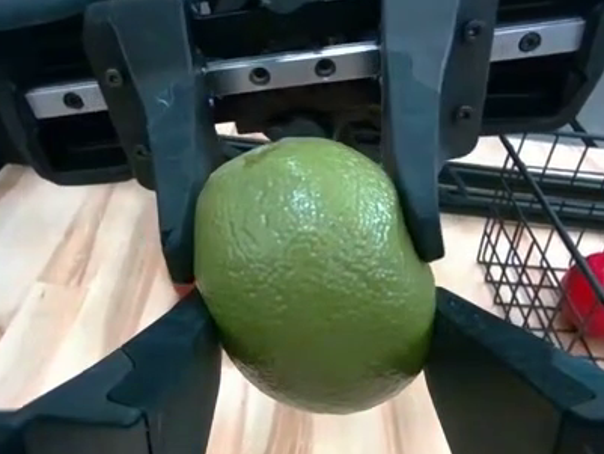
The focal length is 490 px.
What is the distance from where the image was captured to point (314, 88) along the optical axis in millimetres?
154

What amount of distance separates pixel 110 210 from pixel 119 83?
0.35 metres

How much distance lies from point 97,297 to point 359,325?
0.34 m

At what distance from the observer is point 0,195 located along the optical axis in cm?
44.9

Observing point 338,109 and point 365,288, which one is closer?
point 365,288

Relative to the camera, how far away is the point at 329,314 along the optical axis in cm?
8.0

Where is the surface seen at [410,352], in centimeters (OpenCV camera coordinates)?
(1.9, 2.2, 8.8)

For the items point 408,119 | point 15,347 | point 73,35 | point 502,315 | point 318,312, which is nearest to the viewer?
point 318,312

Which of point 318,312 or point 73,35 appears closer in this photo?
point 318,312

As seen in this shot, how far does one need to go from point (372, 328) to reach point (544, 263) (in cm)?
44.5

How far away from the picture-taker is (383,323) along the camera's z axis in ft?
0.27

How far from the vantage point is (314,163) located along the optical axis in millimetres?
86

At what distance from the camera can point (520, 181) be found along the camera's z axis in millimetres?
546

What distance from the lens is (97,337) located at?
0.34 m

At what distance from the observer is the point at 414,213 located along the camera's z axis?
0.09 m

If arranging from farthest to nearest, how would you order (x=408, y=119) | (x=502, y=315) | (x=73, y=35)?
(x=502, y=315) > (x=73, y=35) > (x=408, y=119)

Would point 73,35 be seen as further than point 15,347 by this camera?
No

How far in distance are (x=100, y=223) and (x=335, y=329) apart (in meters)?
0.40

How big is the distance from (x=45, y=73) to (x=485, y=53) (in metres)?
0.13

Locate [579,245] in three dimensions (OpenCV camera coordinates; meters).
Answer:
(0.278, 0.018, 0.498)

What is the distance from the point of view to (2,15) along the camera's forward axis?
0.425 feet

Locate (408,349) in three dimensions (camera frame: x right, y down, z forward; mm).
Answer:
(19, 22, 87)

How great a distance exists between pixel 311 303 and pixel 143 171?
9.2cm
